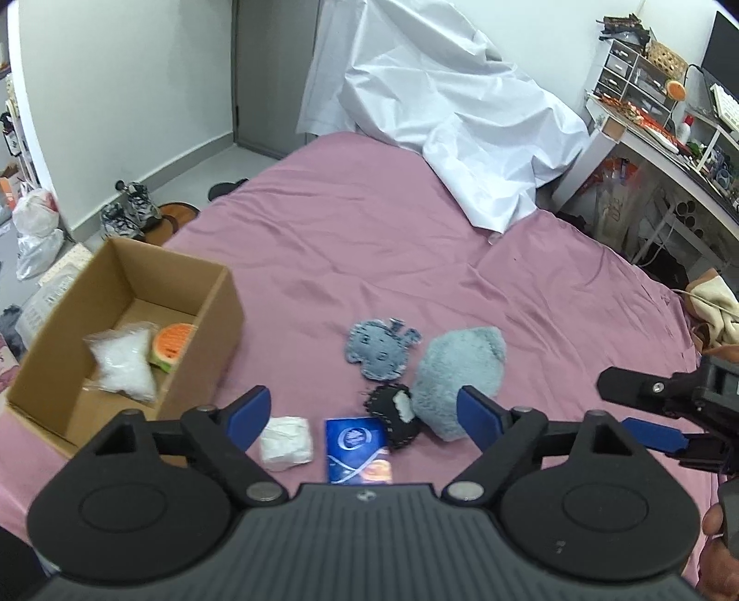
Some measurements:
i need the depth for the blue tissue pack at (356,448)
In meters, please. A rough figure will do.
Looks like 0.26 meters.
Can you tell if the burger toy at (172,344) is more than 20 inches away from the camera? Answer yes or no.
No.
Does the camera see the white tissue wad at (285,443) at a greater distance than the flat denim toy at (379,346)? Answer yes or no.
No.
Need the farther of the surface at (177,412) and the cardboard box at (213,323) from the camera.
The cardboard box at (213,323) is deeper.
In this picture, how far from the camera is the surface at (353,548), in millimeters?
Around 45 millimeters.
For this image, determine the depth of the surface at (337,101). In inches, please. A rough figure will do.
Roughly 28 inches from the viewpoint.
